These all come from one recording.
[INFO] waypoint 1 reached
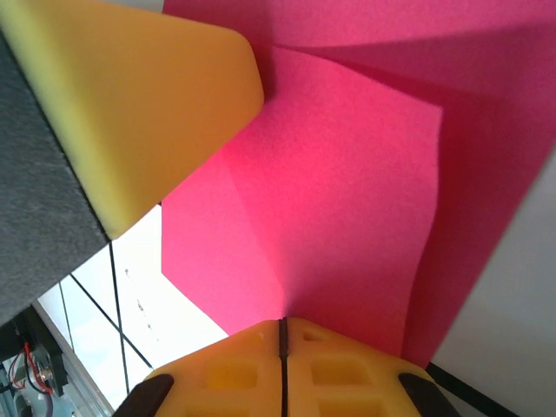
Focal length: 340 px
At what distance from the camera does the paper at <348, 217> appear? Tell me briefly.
I'd say 7.2 cm.
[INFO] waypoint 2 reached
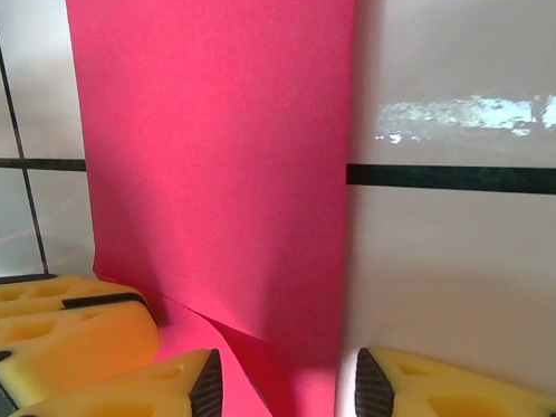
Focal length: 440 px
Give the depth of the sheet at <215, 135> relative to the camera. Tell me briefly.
About 10.1 cm.
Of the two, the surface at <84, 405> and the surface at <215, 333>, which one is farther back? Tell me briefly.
The surface at <215, 333> is deeper.
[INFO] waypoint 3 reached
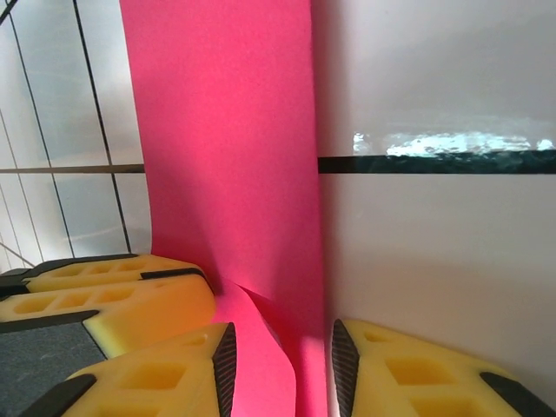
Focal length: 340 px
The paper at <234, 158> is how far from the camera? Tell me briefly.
It's about 10.3 cm away.
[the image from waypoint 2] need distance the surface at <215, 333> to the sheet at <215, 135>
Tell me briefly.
~5.3 cm
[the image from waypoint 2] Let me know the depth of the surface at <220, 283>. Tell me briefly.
The camera is 11.2 cm from the surface at <220, 283>.
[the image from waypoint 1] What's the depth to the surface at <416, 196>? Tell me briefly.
Maybe 6.1 cm.
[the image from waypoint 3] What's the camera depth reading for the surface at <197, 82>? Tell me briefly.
Close to 10.6 cm.
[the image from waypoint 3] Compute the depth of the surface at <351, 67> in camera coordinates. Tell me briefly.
Its depth is about 7.3 cm.
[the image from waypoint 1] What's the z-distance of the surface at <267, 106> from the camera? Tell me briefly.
The camera is 7.7 cm from the surface at <267, 106>.
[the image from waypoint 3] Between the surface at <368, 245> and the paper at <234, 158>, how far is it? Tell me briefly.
It's about 4.7 cm.
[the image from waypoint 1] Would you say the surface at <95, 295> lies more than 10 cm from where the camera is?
yes
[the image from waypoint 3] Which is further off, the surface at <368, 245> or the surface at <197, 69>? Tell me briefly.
The more distant is the surface at <197, 69>.
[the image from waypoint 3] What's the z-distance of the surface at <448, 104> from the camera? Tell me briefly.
6.2 cm or so.
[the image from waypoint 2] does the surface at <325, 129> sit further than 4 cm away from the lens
yes
